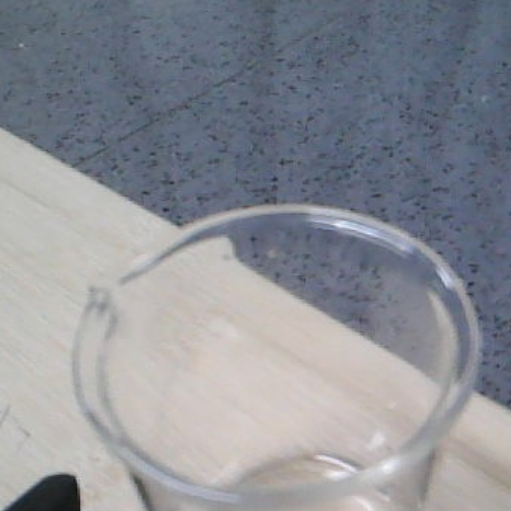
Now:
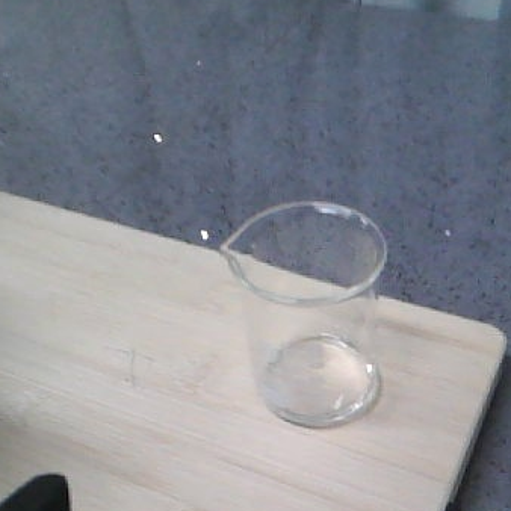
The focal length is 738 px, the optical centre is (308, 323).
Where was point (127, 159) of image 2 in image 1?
[171, 90]
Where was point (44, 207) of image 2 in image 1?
[5, 137]
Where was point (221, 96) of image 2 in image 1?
[330, 24]
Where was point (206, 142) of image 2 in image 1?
[286, 83]
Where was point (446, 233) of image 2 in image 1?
out of view
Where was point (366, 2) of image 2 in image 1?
out of view
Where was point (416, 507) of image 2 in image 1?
out of view
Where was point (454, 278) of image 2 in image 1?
out of view
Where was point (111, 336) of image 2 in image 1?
out of view
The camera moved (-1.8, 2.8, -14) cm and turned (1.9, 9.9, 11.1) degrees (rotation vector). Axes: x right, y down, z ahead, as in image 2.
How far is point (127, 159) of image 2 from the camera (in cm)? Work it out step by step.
In image 1: (171, 90)
Lens distortion: small
Without the rotation = (171, 90) rotated by (-1.9, -9.9, -11.1) degrees = (-7, 149)
Parallax in x = -7 - 127 = -134 px
Pixels from centre = -7 - 308 = -315 px
Depth = (focal length * move right - pixels from centre * move ahead) / parallax = (738 * (-1.8) - (-315) * (-14)) / (-134) = (-1328.4 - 4410) / (-134) = -5738.4 / (-134) = 42.8 cm
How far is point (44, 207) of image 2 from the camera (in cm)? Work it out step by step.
In image 1: (5, 137)
Lens distortion: small
Without the rotation = (5, 137) rotated by (-1.9, -9.9, -11.1) degrees = (-186, 226)
Parallax in x = -186 - 44 = -230 px
Pixels from centre = -186 - 308 = -494 px
Depth = (focal length * move right - pixels from centre * move ahead) / parallax = (738 * (-1.8) - (-494) * (-14)) / (-230) = (-1328.4 - 6916) / (-230) = -8244.4 / (-230) = 35.8 cm
